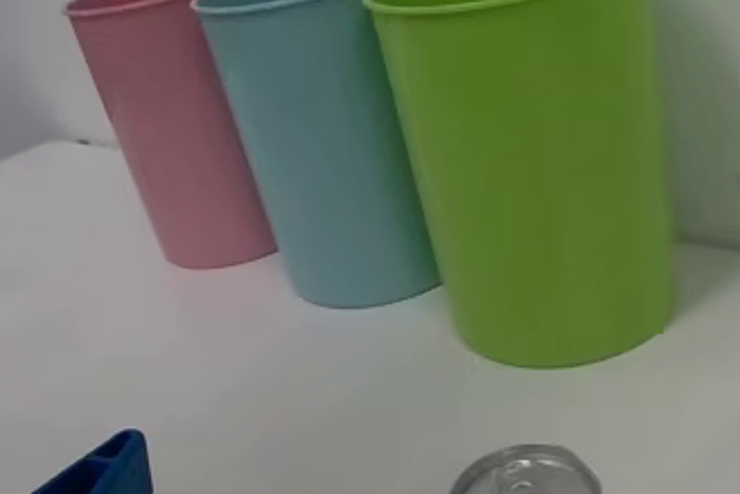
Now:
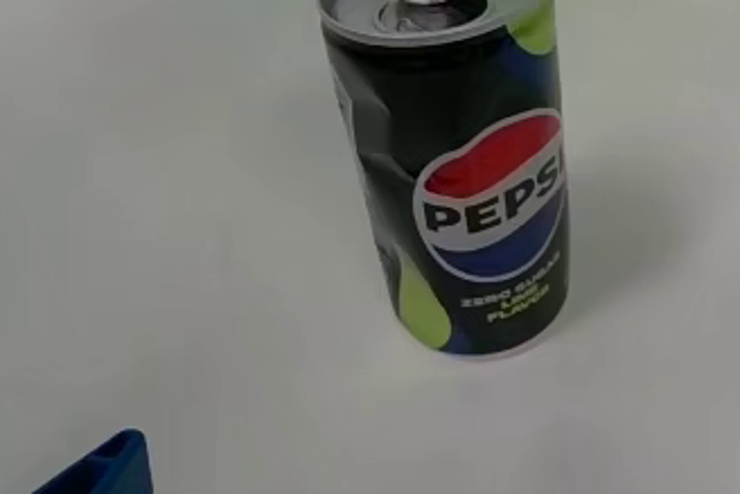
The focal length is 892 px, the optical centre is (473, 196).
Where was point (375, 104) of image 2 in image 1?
out of view
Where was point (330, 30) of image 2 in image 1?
out of view
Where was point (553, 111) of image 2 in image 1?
out of view
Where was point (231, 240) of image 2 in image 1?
out of view
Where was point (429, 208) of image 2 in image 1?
out of view
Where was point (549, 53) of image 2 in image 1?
out of view
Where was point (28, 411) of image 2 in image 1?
out of view
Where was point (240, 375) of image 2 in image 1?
out of view
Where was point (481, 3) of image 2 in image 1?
out of view
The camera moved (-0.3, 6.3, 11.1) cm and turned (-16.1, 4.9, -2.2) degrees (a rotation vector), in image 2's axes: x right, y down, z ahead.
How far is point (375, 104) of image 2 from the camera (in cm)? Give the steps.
In image 1: out of view, so can't triangulate
Depth by eye ≈ 19.4 cm
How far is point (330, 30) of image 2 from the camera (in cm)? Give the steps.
In image 1: out of view, so can't triangulate
Depth by eye ≈ 18.9 cm
